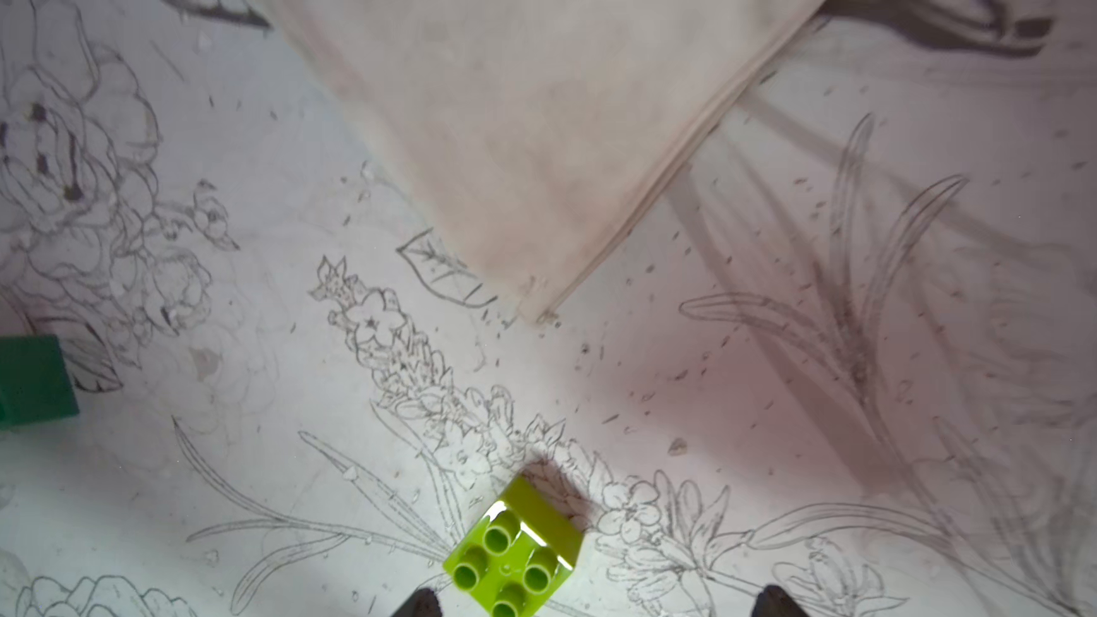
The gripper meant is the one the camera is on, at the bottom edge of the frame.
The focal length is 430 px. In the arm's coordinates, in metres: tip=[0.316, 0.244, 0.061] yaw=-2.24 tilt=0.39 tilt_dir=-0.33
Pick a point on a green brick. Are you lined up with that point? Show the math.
Green brick: at (511, 561)
Going straight down, the gripper lands at: (619, 514)
Gap right in the picture ≈ -0.032 m
Gap up in the picture ≈ -0.008 m
Picture right, in the arm's axes = (cos(yaw), sin(yaw)) = (cos(-2.24), sin(-2.24)) = (-0.620, -0.784)
Picture up, in the arm's axes = (-sin(yaw), cos(yaw)) = (0.784, -0.620)
Move = gap right · picture right + gap up · picture up = -0.032 · (-0.620, -0.784) + (-0.008) · (0.784, -0.620) = (0.014, 0.030) m
Target = tip + move = (0.316, 0.244) + (0.014, 0.030) = (0.330, 0.274) m
Distance to move = √(0.014² + 0.030²) = 0.033 m
Lined up (within 0.02 m)? 0.033 ≥ 0.02, so no
